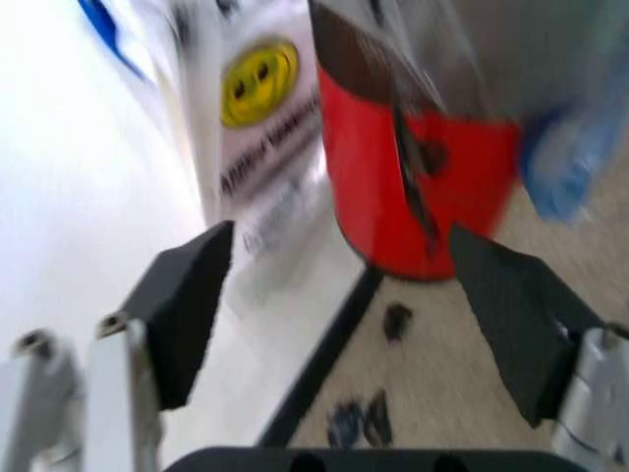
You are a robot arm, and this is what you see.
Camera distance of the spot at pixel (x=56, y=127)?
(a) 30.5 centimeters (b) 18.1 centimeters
a
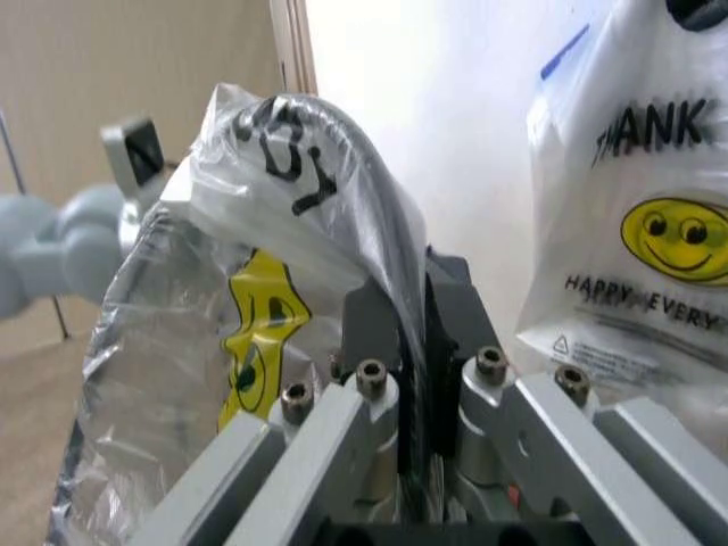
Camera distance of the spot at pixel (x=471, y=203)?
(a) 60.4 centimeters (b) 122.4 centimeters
a
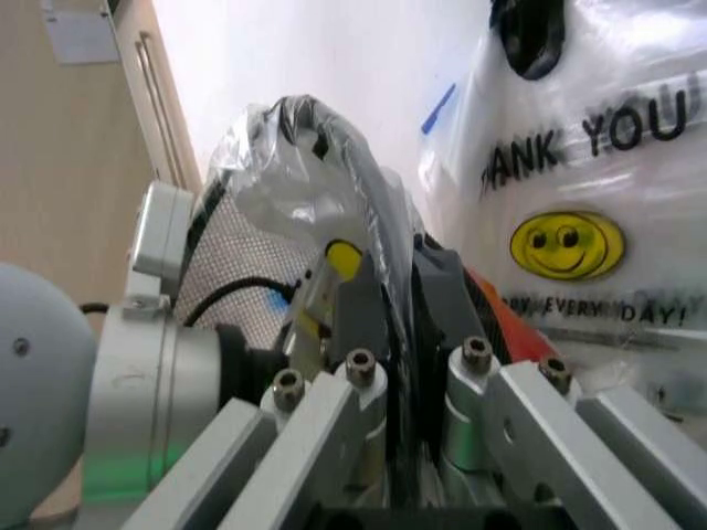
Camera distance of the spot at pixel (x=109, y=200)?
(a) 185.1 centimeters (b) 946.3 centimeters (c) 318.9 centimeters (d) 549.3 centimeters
a
